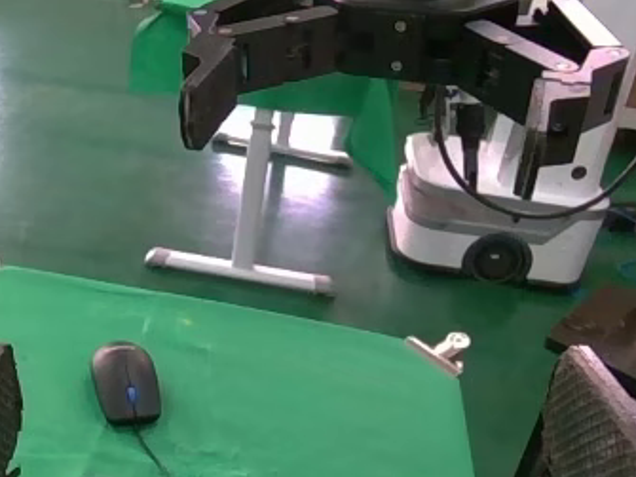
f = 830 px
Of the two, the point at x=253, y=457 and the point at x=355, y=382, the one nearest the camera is the point at x=253, y=457.
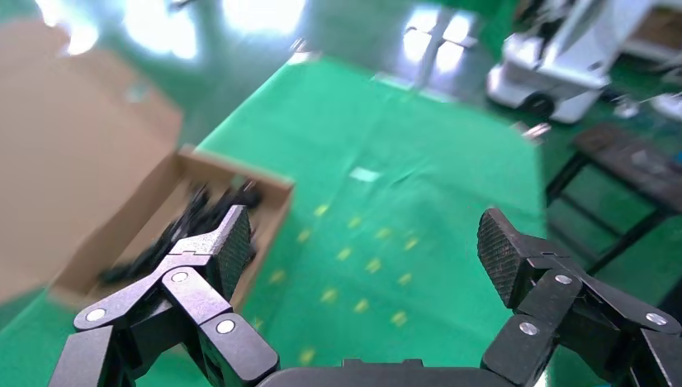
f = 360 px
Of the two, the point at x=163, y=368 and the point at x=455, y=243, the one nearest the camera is the point at x=163, y=368.
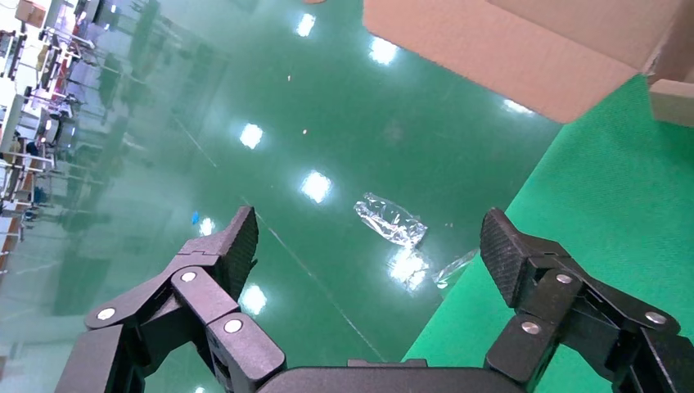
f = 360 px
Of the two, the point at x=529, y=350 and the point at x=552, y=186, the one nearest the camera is the point at x=529, y=350.
